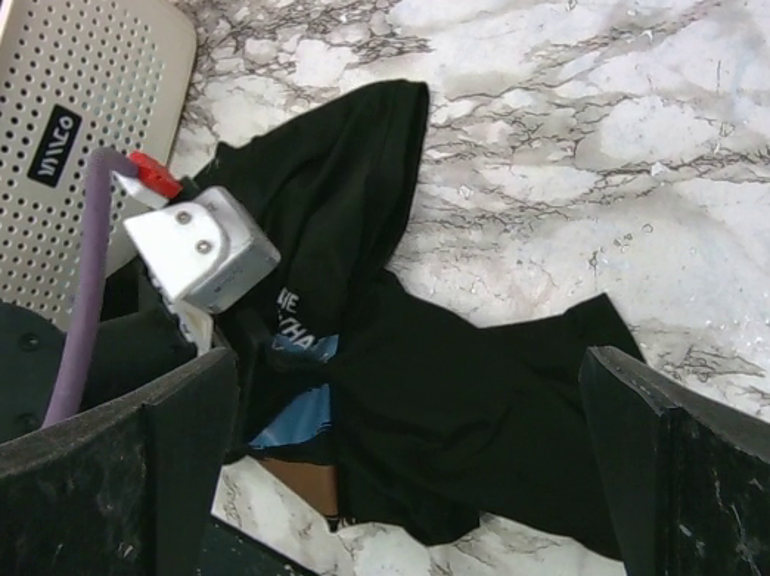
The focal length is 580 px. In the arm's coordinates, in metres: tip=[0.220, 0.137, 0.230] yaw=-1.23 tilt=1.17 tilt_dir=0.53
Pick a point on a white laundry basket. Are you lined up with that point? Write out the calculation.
White laundry basket: pixel (87, 62)
Where the gripper would land if it went straight down: (562, 394)
Offset right in the picture ≈ -0.318 m
Offset up in the picture ≈ 0.249 m
Picture right, in the arm's axes = (cos(yaw), sin(yaw)) = (cos(-1.23), sin(-1.23)) = (0.334, -0.942)
Picture up, in the arm's axes = (-sin(yaw), cos(yaw)) = (0.942, 0.334)
Move = offset right × picture right + offset up × picture up = -0.318 × (0.334, -0.942) + 0.249 × (0.942, 0.334) = (0.128, 0.383) m
Goal = tip + move = (0.220, 0.137) + (0.128, 0.383) = (0.348, 0.520) m
Length of the move = √(0.128² + 0.383²) = 0.404 m
Lined up (within 0.02 m)? 0.404 ≥ 0.02, so no
